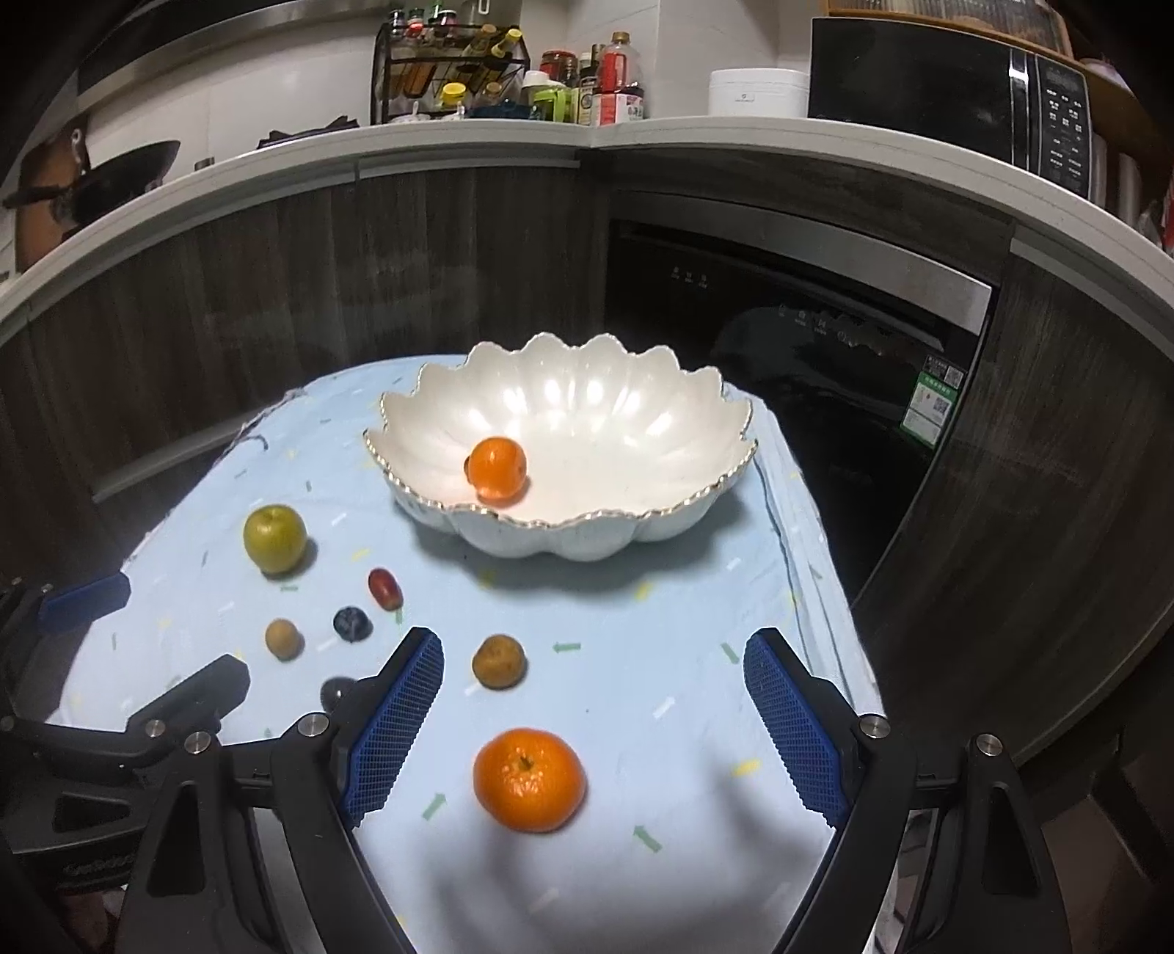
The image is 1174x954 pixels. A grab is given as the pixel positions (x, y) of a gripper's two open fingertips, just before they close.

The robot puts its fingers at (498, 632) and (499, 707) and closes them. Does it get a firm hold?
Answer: Yes

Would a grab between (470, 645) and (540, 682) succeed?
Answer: Yes

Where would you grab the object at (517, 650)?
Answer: [[454, 677], [546, 658]]

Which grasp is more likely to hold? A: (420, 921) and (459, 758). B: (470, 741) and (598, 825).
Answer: B

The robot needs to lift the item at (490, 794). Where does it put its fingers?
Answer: [[454, 804], [605, 765]]

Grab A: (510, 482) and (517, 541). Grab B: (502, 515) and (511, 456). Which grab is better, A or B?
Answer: B

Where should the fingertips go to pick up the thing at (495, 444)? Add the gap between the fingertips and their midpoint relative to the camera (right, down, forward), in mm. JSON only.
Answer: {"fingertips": [[456, 478], [541, 490]], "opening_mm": 65, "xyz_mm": [-68, -15, 320]}

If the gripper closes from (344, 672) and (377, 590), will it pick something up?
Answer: No

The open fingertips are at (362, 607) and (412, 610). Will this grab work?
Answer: No

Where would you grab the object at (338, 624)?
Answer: [[345, 654], [362, 603]]

